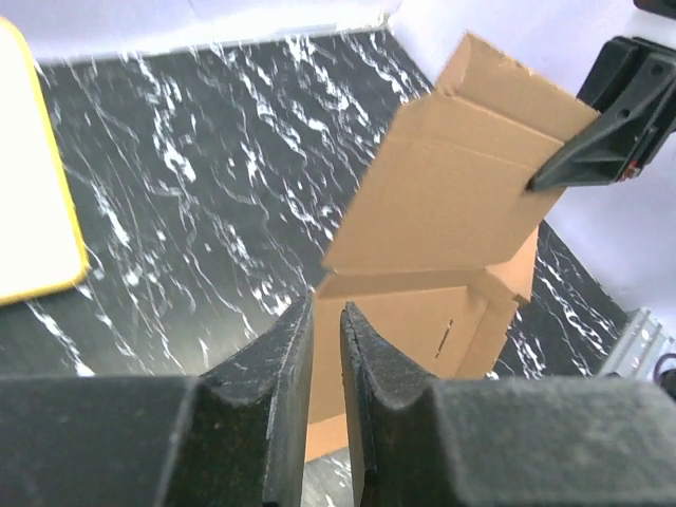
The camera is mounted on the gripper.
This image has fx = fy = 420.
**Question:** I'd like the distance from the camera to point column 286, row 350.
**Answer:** ~10 centimeters

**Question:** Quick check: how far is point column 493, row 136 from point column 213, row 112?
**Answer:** ~39 centimeters

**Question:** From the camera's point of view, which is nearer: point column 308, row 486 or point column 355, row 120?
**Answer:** point column 308, row 486

